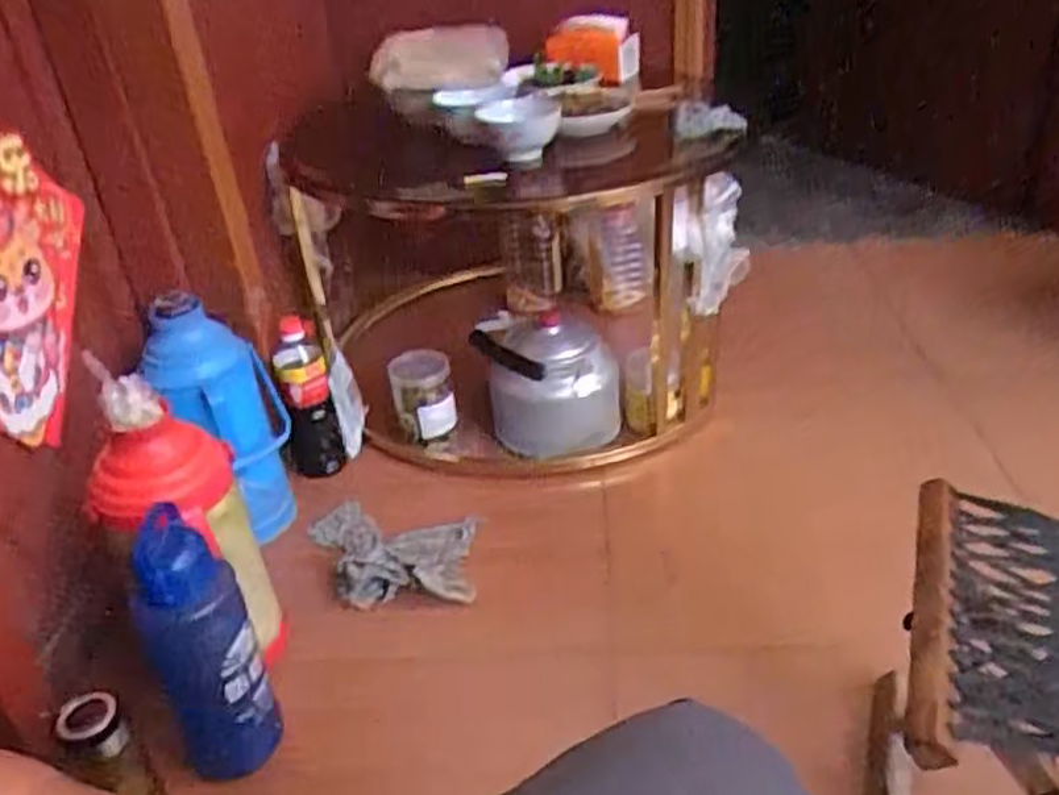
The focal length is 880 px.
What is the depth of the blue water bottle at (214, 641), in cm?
92.8
